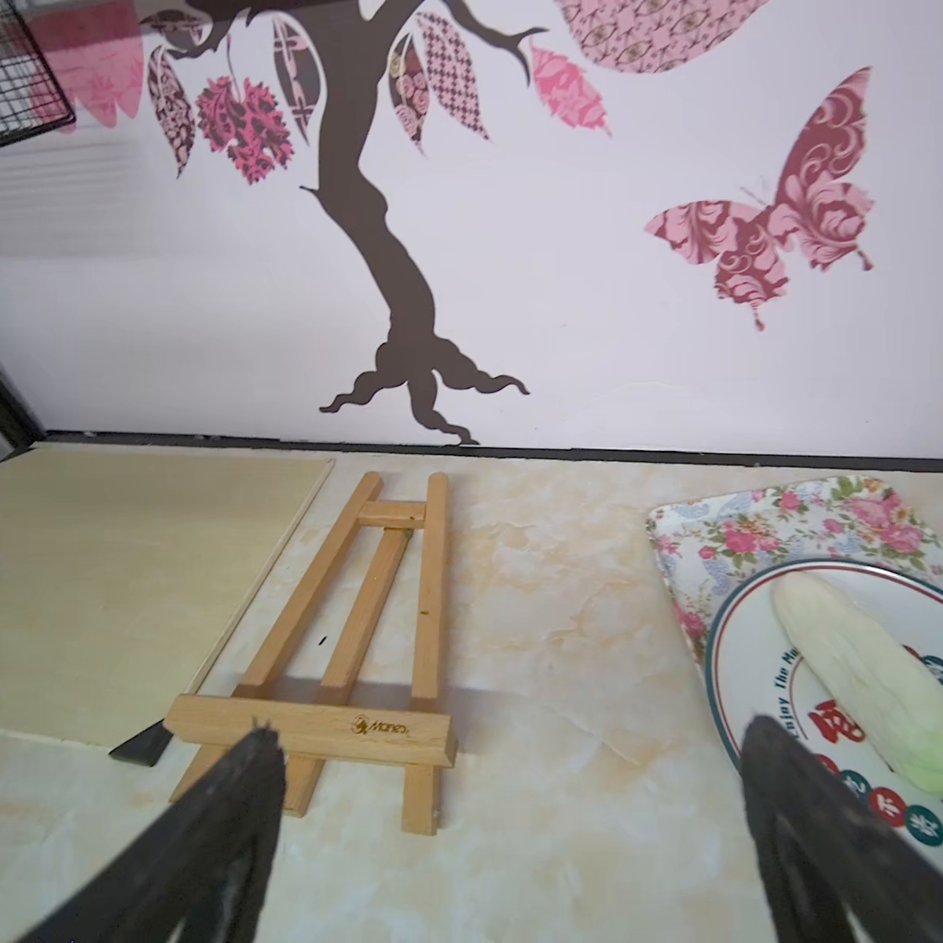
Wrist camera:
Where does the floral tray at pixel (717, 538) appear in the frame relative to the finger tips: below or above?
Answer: above
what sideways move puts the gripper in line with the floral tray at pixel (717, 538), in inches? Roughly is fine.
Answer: right by 7 inches
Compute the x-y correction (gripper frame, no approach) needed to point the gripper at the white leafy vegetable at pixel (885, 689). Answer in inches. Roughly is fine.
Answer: right by 8 inches, then down by 6 inches
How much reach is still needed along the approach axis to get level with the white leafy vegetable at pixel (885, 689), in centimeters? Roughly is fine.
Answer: 15 centimeters
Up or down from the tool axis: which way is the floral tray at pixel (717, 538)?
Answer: down
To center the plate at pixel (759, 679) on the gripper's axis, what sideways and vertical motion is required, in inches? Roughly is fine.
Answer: right by 6 inches, then down by 8 inches
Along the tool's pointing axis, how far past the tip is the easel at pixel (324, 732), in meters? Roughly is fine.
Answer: 0.16 meters
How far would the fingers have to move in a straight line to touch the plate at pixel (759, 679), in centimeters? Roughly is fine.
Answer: 32 centimeters
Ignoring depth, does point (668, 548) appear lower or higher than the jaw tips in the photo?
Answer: higher
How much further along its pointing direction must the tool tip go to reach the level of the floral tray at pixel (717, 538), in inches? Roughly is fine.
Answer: 13 inches
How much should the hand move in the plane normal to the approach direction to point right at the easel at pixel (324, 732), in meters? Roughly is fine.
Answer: left by 0.12 meters, then down by 0.20 meters
